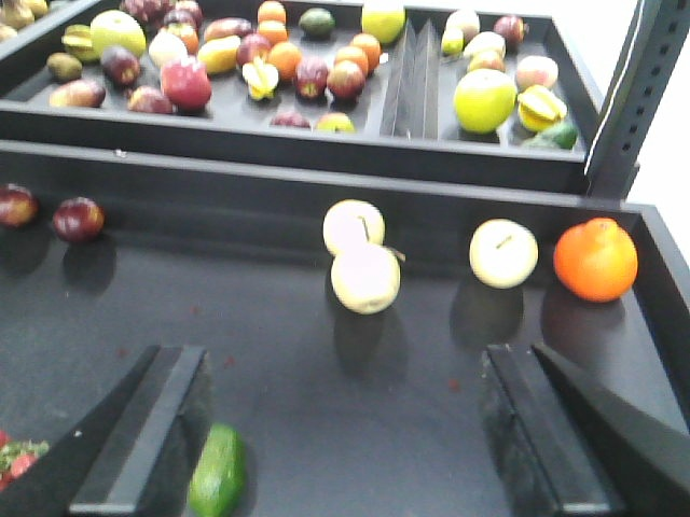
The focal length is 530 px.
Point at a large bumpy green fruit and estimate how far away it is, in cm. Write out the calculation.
Pixel: (485, 94)
Edge pixels: (477, 133), (490, 69)
Size in pixels = √((490 − 477)² + (133 − 69)²) = 65 px
Actual size ≈ 11.3 cm
Depth = focal length × actual size ÷ size in pixels = 530 × 11.3 ÷ 65 = 92.1 cm
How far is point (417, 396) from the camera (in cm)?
55.7
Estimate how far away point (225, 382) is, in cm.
56.5
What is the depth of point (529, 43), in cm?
135.2
